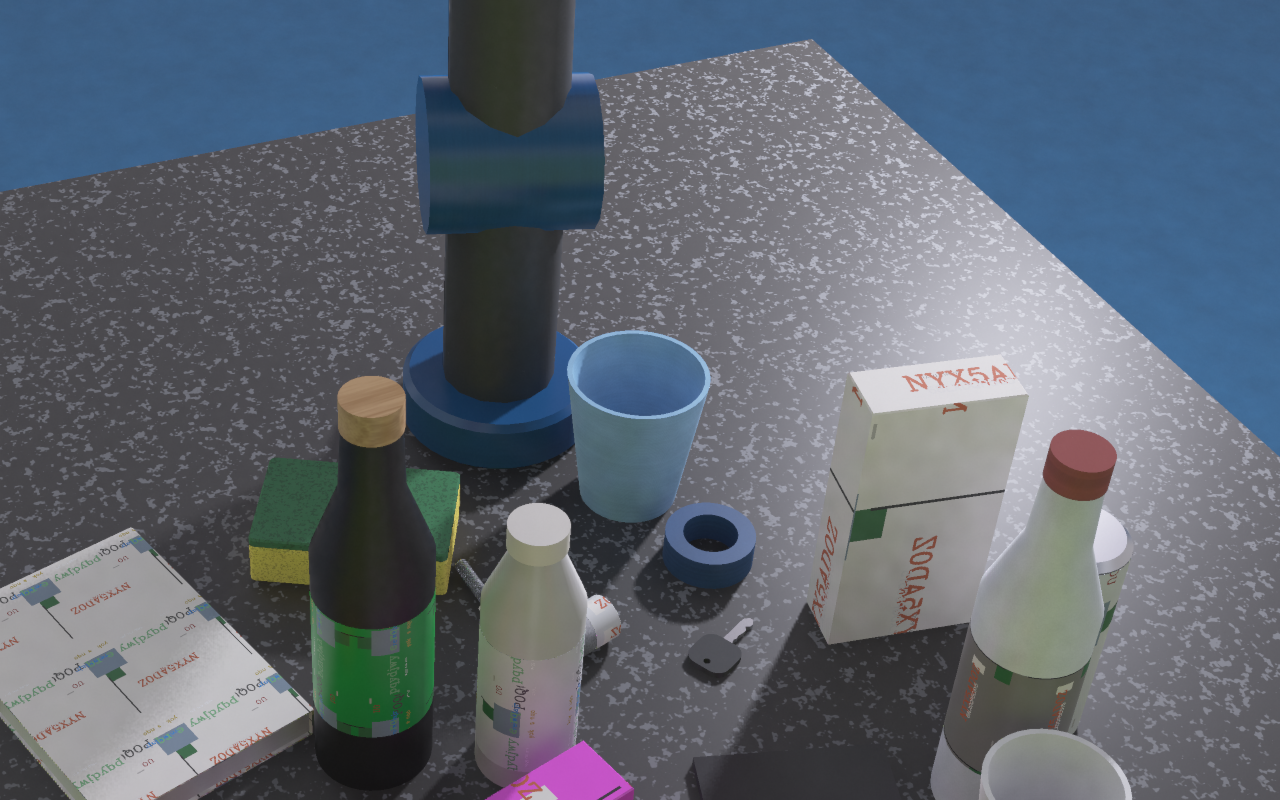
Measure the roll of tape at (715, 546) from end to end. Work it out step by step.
Physical size ≈ 5.1 cm
Opposite edges: (664, 540), (753, 551)
Apparent size = √((753 - 664)² + (551 - 540)²) = 90 px
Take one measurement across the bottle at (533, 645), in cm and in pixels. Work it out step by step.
Physical size ≈ 5.0 cm
Opposite edges: (479, 643), (583, 648)
Apparent size = √((583 - 479)² + (648 - 643)²) = 104 px
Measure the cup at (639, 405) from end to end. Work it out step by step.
Physical size ≈ 11.2 cm
Opposite edges: (639, 331), (639, 521)
Apparent size = 521 - 331 = 190 px
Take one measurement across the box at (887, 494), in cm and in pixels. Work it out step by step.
Physical size ≈ 9.6 cm
Opposite edges: (827, 484), (998, 515)
Apparent size = √((998 - 827)² + (515 - 484)²) = 174 px
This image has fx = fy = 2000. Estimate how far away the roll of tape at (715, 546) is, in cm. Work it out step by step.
Depth = focal length · physical size / apparent size = 2000 · 5.1 / 90 = 113.3 cm
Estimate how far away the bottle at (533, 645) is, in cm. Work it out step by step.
Depth = focal length · physical size / apparent size = 2000 · 5.0 / 104 = 96.2 cm
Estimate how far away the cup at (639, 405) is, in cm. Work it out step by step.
Depth = focal length · physical size / apparent size = 2000 · 11.2 / 190 = 117.9 cm
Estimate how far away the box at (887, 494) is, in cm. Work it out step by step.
Depth = focal length · physical size / apparent size = 2000 · 9.6 / 174 = 110.3 cm
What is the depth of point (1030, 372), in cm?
132.9
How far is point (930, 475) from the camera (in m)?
1.052
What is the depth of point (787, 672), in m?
1.096
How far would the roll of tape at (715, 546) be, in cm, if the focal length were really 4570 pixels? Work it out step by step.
Depth = focal length · physical size / apparent size = 4570 · 5.1 / 90 = 259.0 cm
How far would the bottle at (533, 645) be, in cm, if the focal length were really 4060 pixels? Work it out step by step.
Depth = focal length · physical size / apparent size = 4060 · 5.0 / 104 = 195.2 cm
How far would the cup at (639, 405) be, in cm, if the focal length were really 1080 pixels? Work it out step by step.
Depth = focal length · physical size / apparent size = 1080 · 11.2 / 190 = 63.7 cm
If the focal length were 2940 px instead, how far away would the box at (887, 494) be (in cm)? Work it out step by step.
Depth = focal length · physical size / apparent size = 2940 · 9.6 / 174 = 162.2 cm
